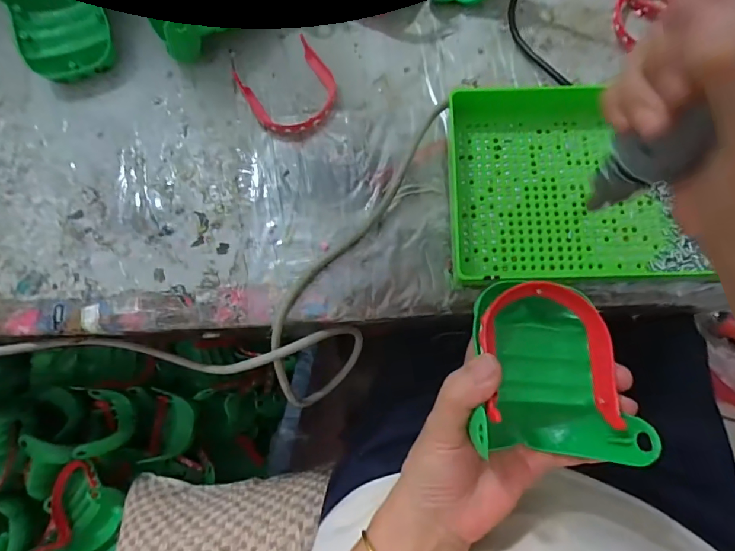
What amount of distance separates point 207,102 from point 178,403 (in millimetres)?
391

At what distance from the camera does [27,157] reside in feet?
1.191

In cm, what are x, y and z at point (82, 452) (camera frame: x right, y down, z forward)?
(-32.9, 20.4, 49.7)

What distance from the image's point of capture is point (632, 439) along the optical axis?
0.734 feet

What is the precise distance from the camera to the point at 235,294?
1.100 feet

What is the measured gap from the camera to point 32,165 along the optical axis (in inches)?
14.26

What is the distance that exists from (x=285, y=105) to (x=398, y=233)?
5.96 inches

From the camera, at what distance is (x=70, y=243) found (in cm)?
34.6

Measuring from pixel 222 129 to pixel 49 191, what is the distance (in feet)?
0.493

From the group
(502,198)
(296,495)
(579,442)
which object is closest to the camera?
(579,442)

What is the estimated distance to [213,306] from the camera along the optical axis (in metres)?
0.335

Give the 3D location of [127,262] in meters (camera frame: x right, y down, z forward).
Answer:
(-0.190, -0.011, 0.342)

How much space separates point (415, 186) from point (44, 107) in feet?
1.089

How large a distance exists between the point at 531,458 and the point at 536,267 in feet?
0.443

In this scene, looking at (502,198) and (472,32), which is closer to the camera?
(502,198)

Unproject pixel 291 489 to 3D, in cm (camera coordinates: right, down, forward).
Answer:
(-8.5, 24.2, 48.4)

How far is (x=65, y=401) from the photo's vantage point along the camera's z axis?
1.841 ft

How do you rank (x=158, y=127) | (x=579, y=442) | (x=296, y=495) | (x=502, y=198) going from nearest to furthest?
(x=579, y=442)
(x=502, y=198)
(x=158, y=127)
(x=296, y=495)

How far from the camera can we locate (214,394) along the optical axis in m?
0.596

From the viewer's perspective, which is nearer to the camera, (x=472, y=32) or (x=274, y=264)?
(x=274, y=264)

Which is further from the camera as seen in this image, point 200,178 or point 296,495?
point 296,495

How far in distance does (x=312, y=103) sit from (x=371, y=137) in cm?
6.2

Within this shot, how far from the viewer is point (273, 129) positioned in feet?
1.191
